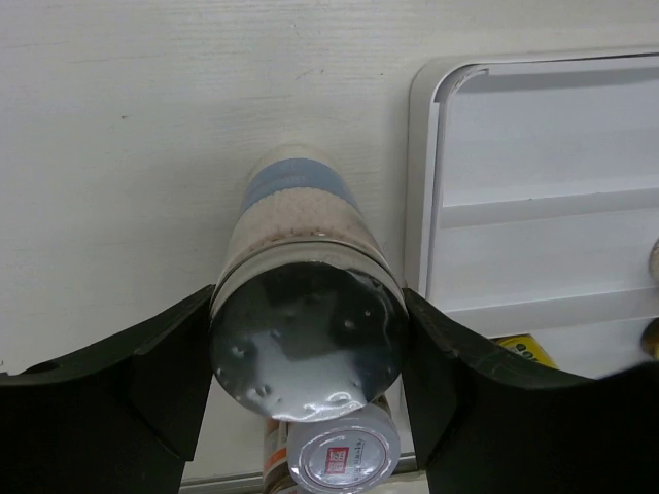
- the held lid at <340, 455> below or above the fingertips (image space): below
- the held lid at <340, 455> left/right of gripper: right
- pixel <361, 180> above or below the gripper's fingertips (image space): above
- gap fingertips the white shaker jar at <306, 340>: 38mm
